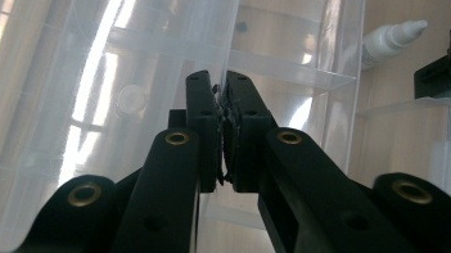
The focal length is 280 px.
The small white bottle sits 235 mm from the camera.
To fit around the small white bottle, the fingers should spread 27 mm.
